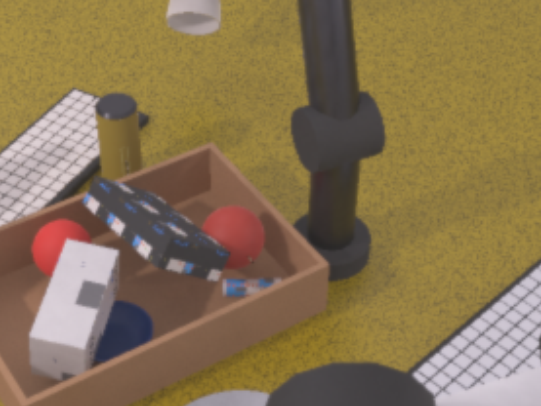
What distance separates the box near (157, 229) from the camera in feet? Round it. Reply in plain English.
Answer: The depth is 4 feet.
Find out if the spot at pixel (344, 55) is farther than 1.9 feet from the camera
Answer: yes
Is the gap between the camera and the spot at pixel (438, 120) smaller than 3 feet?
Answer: no
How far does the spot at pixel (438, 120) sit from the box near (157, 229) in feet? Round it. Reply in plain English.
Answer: That's roughly 2 feet.
